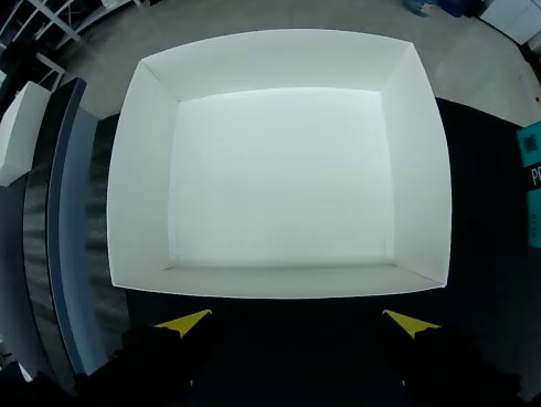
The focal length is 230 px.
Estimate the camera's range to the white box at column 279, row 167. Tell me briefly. Looks like 14.0in.
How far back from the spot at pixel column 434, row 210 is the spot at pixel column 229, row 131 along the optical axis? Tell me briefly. About 6.2in.
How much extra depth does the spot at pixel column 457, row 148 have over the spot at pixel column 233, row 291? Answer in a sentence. The gap is 4.2in.
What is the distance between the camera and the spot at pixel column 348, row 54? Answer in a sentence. The depth is 10.5in.
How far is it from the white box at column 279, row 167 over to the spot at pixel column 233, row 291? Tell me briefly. About 8.0in.
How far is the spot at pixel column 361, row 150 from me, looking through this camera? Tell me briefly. Somewhere near 13.5in.
